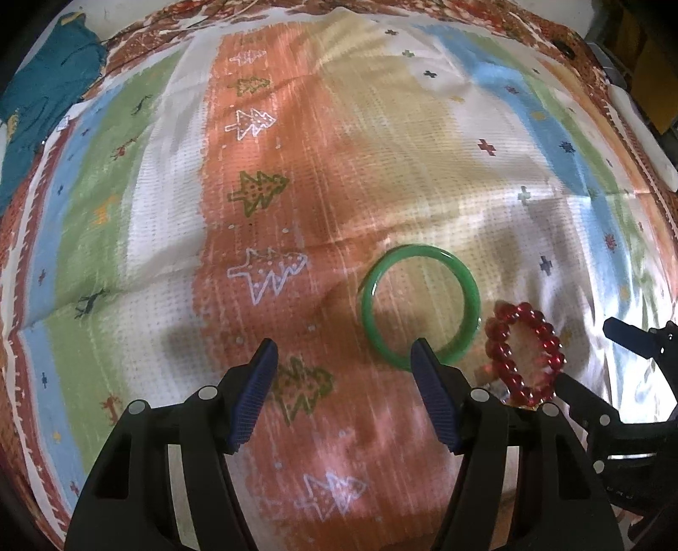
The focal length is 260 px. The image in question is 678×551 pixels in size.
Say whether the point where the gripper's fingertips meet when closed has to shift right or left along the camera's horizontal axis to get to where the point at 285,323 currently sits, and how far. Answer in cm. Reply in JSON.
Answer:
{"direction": "left", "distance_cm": 3.1}

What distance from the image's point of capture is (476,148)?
176 mm

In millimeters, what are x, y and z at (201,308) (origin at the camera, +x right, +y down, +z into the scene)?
(-77, 16, 125)

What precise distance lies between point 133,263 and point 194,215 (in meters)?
0.057

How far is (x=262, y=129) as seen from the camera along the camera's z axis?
0.173m

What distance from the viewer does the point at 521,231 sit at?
0.515 feet

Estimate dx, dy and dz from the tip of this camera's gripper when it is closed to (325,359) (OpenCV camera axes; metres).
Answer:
(-0.010, 0.008, 0.003)

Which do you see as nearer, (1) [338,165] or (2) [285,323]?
(2) [285,323]

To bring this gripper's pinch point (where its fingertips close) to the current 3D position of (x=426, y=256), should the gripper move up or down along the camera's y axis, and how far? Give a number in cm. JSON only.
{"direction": "up", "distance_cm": 4.9}

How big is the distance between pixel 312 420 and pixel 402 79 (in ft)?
0.961

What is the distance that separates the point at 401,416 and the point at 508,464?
97 mm

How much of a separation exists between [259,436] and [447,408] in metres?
0.099

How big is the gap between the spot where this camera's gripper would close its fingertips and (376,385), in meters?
0.029

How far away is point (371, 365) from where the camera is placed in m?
0.135

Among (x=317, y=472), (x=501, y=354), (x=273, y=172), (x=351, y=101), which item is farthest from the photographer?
(x=351, y=101)

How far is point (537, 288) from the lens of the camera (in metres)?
0.148

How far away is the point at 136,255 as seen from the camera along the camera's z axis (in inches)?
5.41

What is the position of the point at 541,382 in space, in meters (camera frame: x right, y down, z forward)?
(0.138, 0.072, 0.132)

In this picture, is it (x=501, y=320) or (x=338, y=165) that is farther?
(x=338, y=165)

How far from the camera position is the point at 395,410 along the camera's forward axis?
0.128 m

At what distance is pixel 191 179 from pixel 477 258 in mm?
208

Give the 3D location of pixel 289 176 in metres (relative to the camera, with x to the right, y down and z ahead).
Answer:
(-0.037, -0.070, 0.163)

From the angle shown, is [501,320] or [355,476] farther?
[501,320]

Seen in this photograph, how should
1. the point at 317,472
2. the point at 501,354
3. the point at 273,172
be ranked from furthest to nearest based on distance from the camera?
the point at 273,172 > the point at 501,354 > the point at 317,472

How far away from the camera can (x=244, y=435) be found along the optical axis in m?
0.070

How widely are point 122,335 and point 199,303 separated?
62mm

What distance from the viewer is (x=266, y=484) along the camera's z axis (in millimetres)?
105
